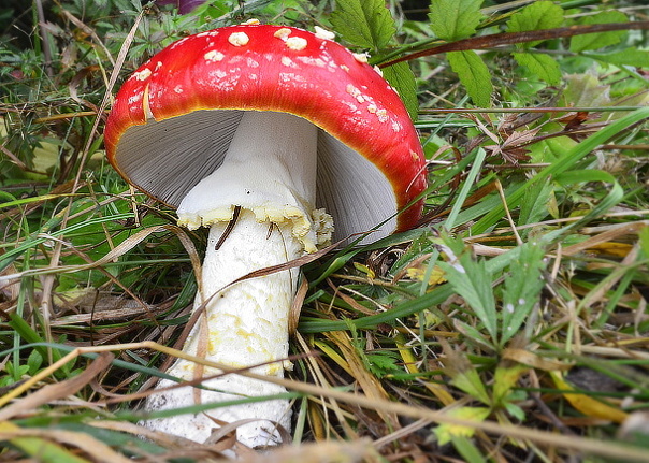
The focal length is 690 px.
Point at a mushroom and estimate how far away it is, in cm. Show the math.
Location: (259, 189)
Edge pixels: (240, 440), (285, 28)
Size in the image = √((285 - 240)² + (440 - 28)²) = 414 px
True size ≈ 16.5 cm
Depth = focal length · true size / size in the image = 690 · 16.5 / 414 = 27.5 cm
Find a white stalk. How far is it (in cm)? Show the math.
Location: (243, 250)
Edge pixels: (207, 437), (278, 115)
Size in the image = √((278 - 207)² + (437 - 115)²) = 330 px
True size ≈ 13.3 cm
Depth = focal length · true size / size in the image = 690 · 13.3 / 330 = 27.8 cm
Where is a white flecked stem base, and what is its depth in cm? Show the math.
Location: (238, 334)
Edge pixels: (201, 442), (265, 222)
Size in the image = √((265 - 201)² + (442 - 222)²) = 229 px
True size ≈ 8.9 cm
Depth = focal length · true size / size in the image = 690 · 8.9 / 229 = 26.8 cm
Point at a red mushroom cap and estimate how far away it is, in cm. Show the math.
Location: (275, 89)
Edge pixels: (117, 96), (417, 141)
Size in the image = √((417 - 117)² + (141 - 96)²) = 303 px
True size ≈ 11.2 cm
Depth = focal length · true size / size in the image = 690 · 11.2 / 303 = 25.5 cm
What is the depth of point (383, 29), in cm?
28.9
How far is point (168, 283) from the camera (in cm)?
32.1
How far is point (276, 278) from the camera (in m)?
0.28
